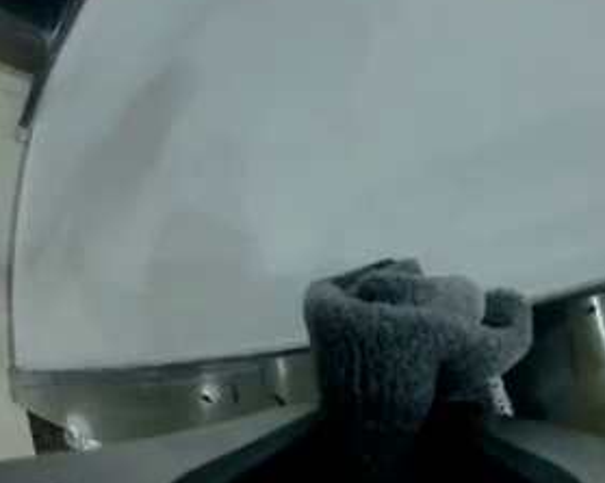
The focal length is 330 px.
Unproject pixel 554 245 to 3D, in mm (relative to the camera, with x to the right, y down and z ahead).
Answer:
(113, 3, 119)

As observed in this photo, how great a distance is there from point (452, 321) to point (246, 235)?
176 mm

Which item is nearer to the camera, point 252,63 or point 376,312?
point 376,312

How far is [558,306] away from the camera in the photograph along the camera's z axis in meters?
0.107

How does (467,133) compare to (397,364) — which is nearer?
(397,364)

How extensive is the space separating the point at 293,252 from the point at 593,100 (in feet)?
0.621

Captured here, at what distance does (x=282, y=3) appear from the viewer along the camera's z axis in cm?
24.1

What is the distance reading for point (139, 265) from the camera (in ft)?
1.083

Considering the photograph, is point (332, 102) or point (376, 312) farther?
point (332, 102)

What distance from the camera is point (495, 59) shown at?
139mm

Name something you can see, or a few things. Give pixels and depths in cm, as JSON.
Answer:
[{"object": "cloth", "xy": [393, 364], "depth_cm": 7.8}]

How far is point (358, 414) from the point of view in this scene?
80 mm

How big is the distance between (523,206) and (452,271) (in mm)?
48

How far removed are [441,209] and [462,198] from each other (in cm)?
1.2

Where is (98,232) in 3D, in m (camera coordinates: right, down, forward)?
(-0.266, -0.010, 0.410)

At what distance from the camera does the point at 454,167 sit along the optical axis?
15.1 cm

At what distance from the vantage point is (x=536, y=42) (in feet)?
0.410

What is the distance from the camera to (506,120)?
0.444 ft
